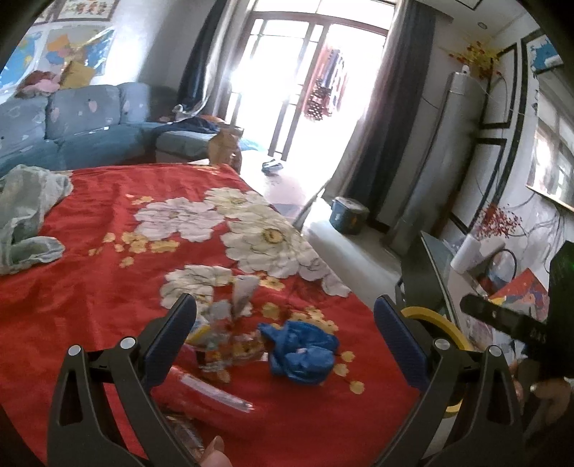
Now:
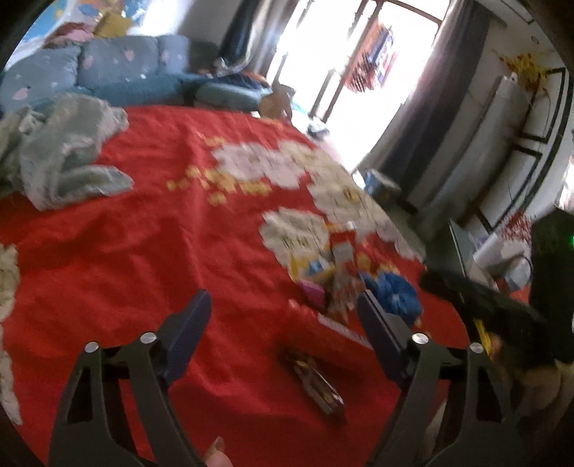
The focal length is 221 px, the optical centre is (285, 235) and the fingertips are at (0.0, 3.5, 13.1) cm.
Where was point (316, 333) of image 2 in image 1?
[178, 395]
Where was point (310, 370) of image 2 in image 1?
[178, 424]
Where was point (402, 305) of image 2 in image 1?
[304, 361]
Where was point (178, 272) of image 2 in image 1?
[82, 331]
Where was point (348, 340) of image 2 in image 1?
[214, 401]
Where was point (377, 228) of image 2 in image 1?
[299, 268]
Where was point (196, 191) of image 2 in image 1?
[106, 256]
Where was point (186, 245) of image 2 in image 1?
[88, 309]
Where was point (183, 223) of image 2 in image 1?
[89, 289]
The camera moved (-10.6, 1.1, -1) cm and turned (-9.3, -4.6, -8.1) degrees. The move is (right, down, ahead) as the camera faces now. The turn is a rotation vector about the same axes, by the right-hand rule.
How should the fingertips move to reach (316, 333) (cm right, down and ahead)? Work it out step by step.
Same point in image 1: (178, 395)
Lens distortion: too large to triangulate
Depth ~ 15.2 cm
Right of the camera ~ 2.3 cm
Down from the camera ~ 7.3 cm
Offset = (right, down, depth) - fingertips = (2.3, 7.3, 15.2) - (0.0, 3.5, 13.1) = (2.3, 3.8, 2.1) cm
Would the fingertips close on that exact spot? no
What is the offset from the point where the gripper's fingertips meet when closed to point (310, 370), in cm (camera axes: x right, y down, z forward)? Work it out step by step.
Same point in image 1: (178, 424)
Lens distortion: too large to triangulate
Depth ~ 14.2 cm
Right of the camera ~ 1.8 cm
Down from the camera ~ 10.0 cm
Offset = (right, down, depth) - fingertips = (1.8, 10.0, 14.2) - (0.0, 3.5, 13.1) = (1.8, 6.5, 1.1) cm
Would the fingertips close on that exact spot? no
